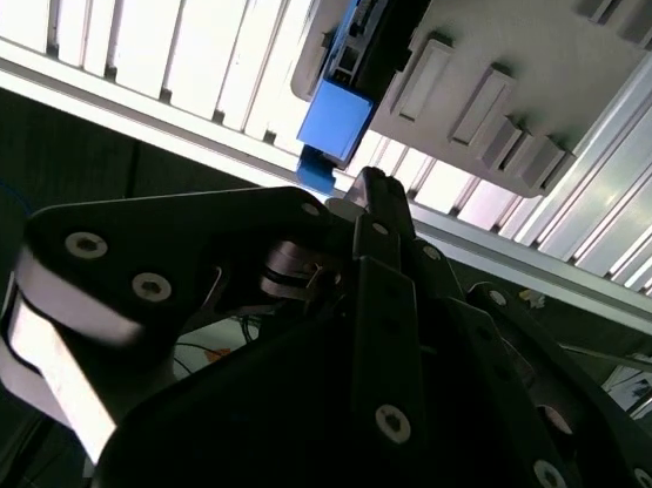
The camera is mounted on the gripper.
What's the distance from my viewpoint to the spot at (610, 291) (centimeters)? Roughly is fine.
41 cm
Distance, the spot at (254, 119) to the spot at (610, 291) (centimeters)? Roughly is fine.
35 cm
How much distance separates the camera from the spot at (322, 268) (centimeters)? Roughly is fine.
11 cm
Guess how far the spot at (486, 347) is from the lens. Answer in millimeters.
88 mm
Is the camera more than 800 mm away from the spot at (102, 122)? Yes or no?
No
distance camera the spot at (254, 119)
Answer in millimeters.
343 mm
